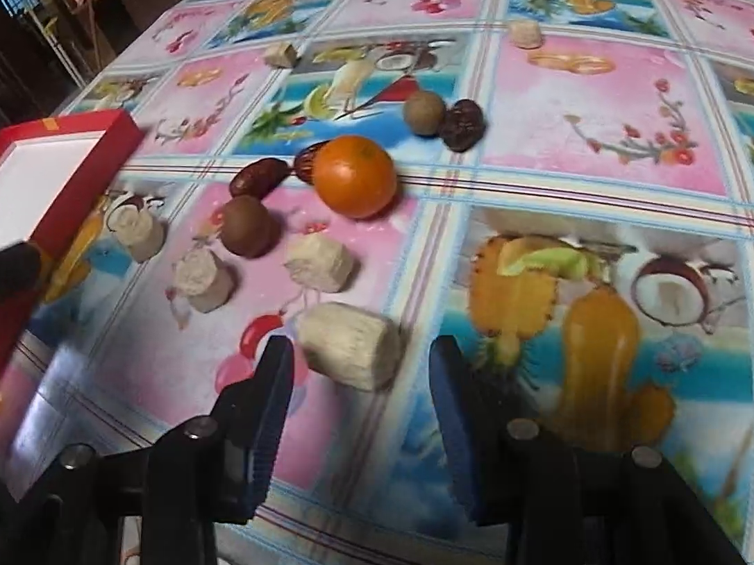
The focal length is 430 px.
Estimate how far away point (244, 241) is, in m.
0.179
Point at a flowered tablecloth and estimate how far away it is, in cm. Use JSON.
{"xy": [607, 119], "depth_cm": 18.4}
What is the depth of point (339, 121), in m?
0.235
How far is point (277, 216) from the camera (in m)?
0.203
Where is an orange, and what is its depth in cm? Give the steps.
Location: (354, 175)
Edge pixels: (324, 146), (385, 207)
Apparent size = sqrt((385 - 324)**2 + (207 - 146)**2) = 86 px
Real size ~ 3.6 cm
Depth = focal length * real size / apparent size = 430 * 3.6 / 86 = 18.0 cm
